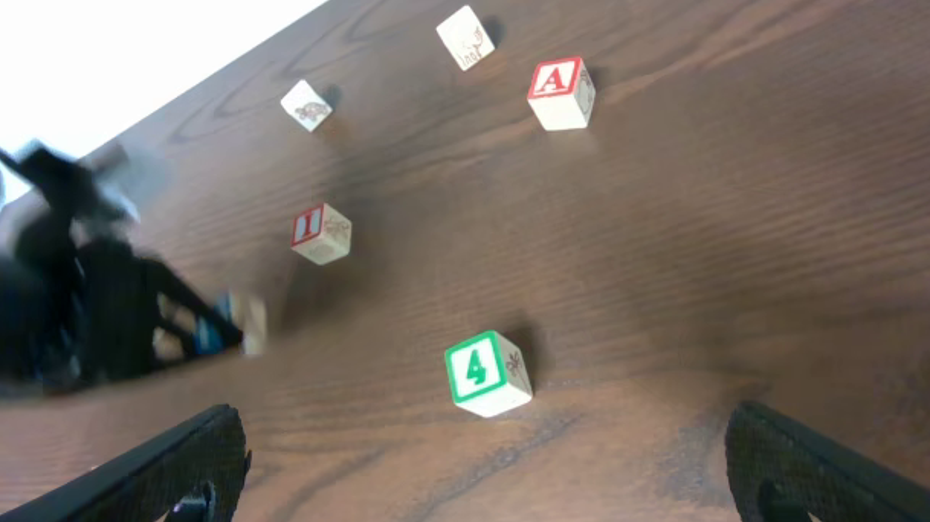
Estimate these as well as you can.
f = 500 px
Along the gripper's pointing direction, would the block at column 484, row 360 lie beyond a 20 cm advance?
[A] No [B] Yes
[A] No

